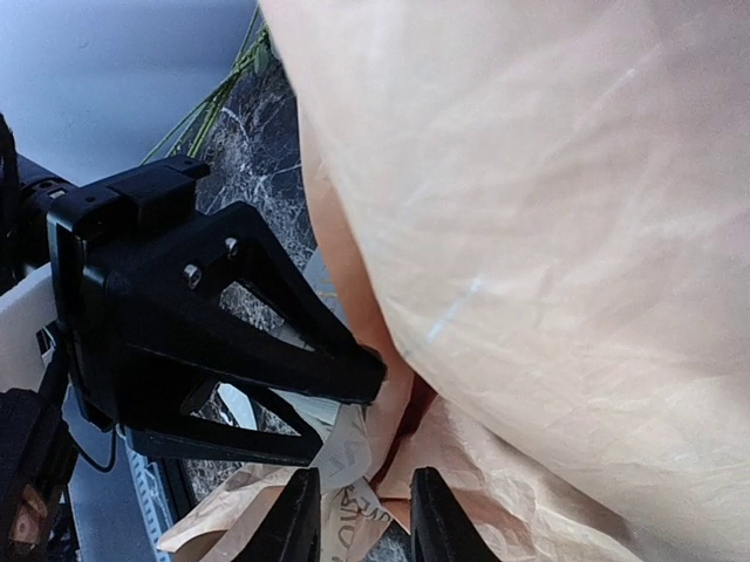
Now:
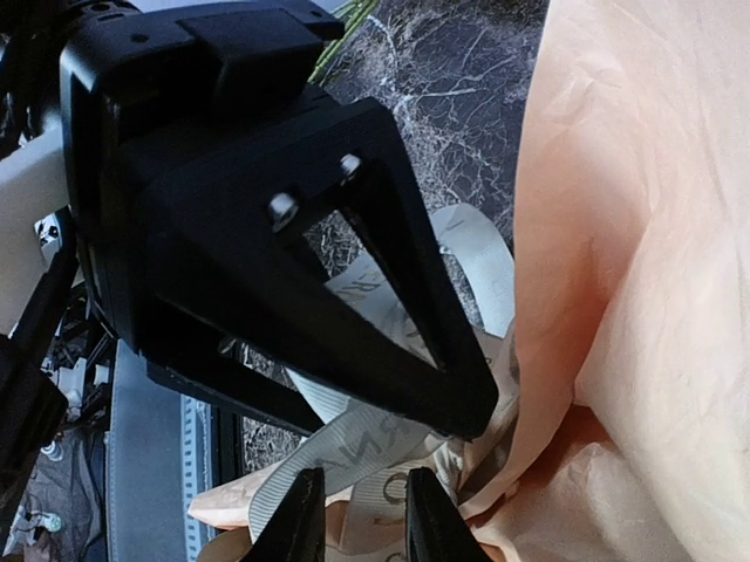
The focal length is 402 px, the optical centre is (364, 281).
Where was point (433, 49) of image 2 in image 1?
[277, 130]
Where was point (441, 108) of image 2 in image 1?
[290, 181]
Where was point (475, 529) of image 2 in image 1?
[378, 486]
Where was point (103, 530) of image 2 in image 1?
out of view
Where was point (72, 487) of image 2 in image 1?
out of view
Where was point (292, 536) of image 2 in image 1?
on the gripper
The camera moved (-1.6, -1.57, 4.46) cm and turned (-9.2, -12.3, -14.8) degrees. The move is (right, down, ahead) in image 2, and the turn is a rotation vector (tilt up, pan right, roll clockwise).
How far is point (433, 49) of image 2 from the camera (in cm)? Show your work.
In image 1: (277, 130)
Lens distortion: too large to triangulate
Depth ≈ 26.6 cm
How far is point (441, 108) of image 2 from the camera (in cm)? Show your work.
In image 1: (290, 181)
Lens distortion: too large to triangulate
Depth ≈ 24.2 cm
